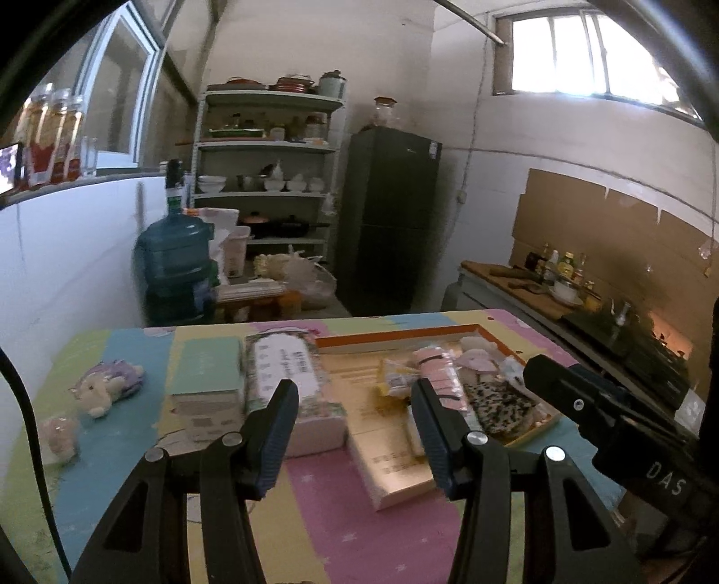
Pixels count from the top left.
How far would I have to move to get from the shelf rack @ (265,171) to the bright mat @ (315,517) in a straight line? 2.107 m
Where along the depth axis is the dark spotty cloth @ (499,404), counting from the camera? 0.264 m
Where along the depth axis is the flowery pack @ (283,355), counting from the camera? 0.275 m
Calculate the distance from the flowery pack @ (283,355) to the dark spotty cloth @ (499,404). 0.240 m
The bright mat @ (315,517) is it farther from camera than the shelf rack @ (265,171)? no
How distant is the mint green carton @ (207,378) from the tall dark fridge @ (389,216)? 1.849 m
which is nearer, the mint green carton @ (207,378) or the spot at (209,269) the mint green carton @ (207,378)
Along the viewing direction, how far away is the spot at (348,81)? 1.693 m
